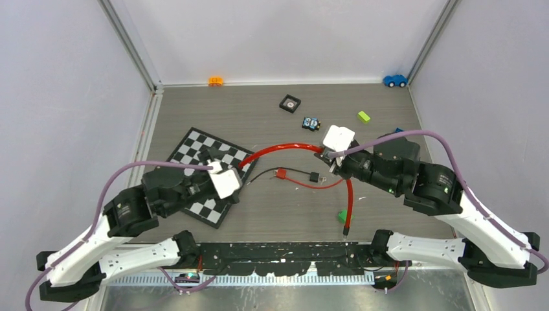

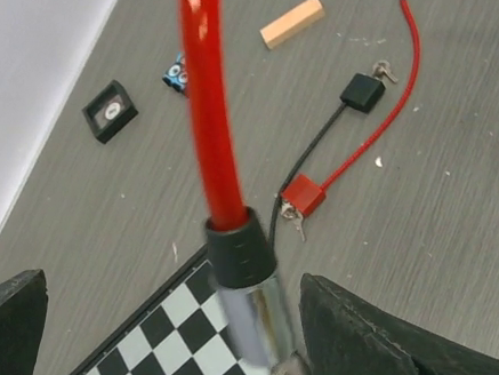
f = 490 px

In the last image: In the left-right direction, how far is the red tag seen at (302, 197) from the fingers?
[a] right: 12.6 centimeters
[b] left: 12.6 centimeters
a
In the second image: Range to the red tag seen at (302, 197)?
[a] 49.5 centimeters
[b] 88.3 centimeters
a
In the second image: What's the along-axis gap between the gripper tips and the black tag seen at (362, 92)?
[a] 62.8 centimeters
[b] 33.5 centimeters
b
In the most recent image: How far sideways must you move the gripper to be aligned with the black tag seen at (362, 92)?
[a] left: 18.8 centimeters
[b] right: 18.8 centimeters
b
